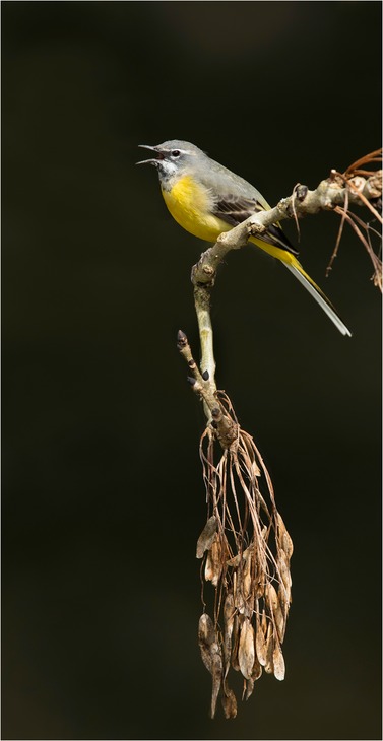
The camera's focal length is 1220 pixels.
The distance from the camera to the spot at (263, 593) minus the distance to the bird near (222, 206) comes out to -5 inches.
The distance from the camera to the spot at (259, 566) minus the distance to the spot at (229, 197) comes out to -5 inches.
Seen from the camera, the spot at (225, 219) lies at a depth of 30 inches.
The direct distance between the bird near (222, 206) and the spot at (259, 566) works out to 10 inches.
